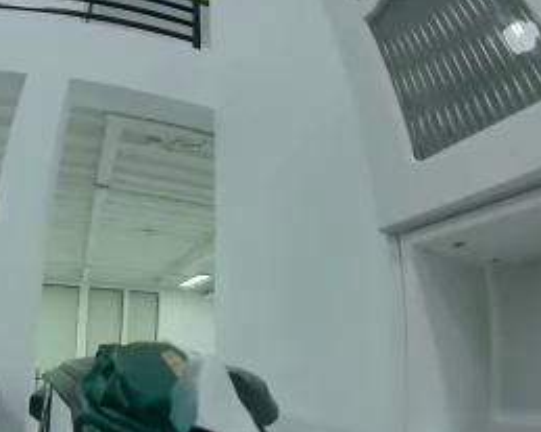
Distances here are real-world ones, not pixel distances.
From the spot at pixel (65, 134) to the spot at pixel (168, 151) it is 0.79 metres.
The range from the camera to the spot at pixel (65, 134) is 1.95 metres.
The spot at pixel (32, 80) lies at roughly 1.21 metres from the camera.
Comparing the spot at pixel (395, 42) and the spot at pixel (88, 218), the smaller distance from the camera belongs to the spot at pixel (395, 42).
